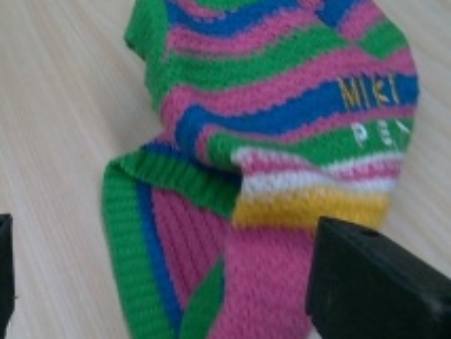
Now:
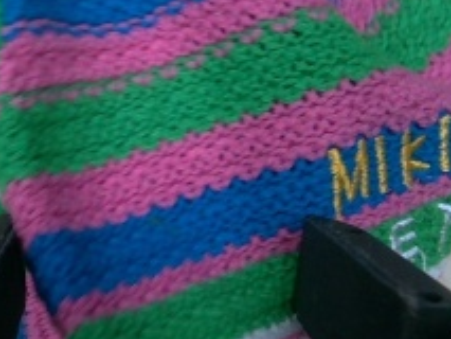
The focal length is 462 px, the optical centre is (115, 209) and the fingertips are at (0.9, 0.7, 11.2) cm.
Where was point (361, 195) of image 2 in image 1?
[357, 104]
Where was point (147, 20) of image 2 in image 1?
[232, 35]
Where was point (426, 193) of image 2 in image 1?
[389, 111]
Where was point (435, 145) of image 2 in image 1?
[389, 88]
